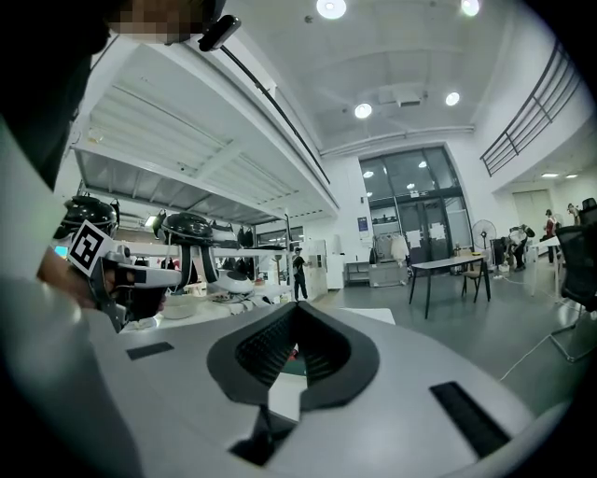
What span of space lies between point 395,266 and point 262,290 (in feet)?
12.340

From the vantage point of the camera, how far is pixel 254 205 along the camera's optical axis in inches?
48.54

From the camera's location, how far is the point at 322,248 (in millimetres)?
4388

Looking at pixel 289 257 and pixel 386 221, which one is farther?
pixel 386 221

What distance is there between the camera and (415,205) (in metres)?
3.914

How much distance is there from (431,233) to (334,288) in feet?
11.976

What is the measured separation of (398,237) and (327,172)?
11.013ft

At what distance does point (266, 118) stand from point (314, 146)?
3.778 m

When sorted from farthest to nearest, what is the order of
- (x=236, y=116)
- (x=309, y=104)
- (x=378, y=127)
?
1. (x=378, y=127)
2. (x=309, y=104)
3. (x=236, y=116)

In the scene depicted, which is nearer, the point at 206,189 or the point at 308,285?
the point at 206,189

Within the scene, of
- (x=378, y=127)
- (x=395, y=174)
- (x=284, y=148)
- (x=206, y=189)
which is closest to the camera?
(x=206, y=189)

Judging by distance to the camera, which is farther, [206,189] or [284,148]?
[284,148]

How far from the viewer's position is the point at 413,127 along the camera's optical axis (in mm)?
3339

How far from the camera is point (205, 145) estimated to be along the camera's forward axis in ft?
5.027

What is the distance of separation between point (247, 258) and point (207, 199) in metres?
1.050

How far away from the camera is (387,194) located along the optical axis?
4.340m

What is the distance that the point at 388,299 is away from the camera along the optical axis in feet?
8.269

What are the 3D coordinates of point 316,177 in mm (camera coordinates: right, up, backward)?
(369, 1189, -2801)

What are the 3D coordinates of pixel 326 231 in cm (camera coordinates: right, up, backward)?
(96.3, 11.4, -479.7)

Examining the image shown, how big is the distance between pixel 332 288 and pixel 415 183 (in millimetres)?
4587

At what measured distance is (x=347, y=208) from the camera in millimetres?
4600

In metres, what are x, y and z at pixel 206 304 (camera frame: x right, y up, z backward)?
(-0.672, -0.507, -0.867)

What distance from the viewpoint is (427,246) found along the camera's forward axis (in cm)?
361.2
